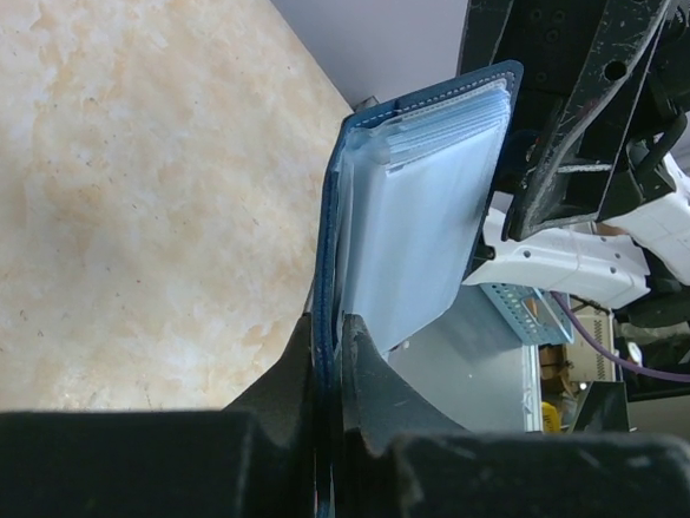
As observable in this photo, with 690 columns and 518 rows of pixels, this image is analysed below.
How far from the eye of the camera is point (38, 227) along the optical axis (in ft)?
0.990

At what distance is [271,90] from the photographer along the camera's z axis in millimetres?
547

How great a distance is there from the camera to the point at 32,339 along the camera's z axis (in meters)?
0.281

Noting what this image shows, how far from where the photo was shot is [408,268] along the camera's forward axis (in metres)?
0.182

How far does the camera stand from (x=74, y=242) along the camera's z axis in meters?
0.319

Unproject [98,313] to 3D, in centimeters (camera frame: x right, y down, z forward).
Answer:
(-15.6, 3.4, 31.8)

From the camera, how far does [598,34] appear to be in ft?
0.672

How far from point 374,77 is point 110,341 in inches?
21.15

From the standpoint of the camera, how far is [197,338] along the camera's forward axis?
373 millimetres

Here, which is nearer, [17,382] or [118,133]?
[17,382]

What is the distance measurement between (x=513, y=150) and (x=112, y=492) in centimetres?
24.0

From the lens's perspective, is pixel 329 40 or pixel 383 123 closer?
pixel 383 123

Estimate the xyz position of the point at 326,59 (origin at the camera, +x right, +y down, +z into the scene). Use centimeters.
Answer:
(-2.7, -27.7, 70.7)

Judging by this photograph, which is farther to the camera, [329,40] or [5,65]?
[329,40]

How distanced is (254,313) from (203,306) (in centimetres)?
5.3

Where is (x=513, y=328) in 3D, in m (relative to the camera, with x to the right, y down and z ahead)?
(0.296, 0.122, 0.902)

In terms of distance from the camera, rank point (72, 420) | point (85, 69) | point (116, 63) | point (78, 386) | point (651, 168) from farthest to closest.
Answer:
point (116, 63) → point (85, 69) → point (651, 168) → point (78, 386) → point (72, 420)

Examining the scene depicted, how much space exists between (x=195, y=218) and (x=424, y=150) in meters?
0.288

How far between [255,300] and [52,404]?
0.183m

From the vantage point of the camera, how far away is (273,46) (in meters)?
0.572

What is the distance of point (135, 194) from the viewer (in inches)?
14.41

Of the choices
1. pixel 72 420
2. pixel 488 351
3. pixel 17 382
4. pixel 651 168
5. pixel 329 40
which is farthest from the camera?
pixel 488 351

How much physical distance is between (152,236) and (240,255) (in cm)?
8.4
